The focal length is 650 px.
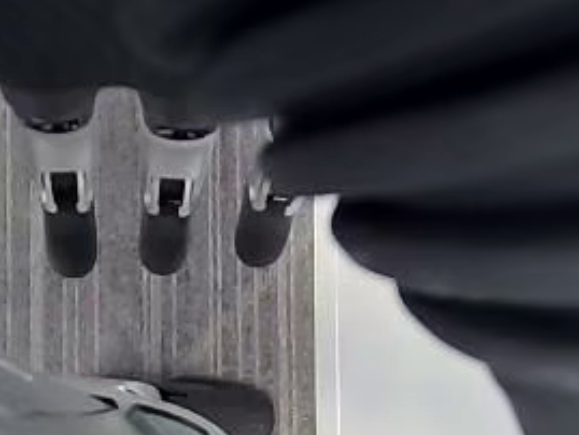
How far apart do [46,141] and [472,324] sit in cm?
9.1

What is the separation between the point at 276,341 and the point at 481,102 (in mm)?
518

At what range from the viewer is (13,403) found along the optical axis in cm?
11.4

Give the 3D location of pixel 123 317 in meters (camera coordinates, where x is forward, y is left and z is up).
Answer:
(0.554, 0.145, -0.088)

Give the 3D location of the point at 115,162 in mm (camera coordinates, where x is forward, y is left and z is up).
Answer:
(584, 158, 50)

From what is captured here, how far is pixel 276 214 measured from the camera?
6.16 inches

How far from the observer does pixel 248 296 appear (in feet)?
1.875

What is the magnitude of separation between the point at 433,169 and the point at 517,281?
1.5cm

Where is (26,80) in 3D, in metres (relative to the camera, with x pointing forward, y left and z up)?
(0.084, 0.034, 0.018)

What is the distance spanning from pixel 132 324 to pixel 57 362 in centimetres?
7.5

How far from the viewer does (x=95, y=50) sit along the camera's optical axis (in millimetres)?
78

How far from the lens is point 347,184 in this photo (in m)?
0.075

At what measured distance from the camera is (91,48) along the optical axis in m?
0.077

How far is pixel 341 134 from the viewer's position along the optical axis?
2.83 inches

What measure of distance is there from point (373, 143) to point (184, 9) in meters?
0.023

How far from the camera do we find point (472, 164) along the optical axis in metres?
0.066

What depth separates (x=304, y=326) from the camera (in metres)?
0.573
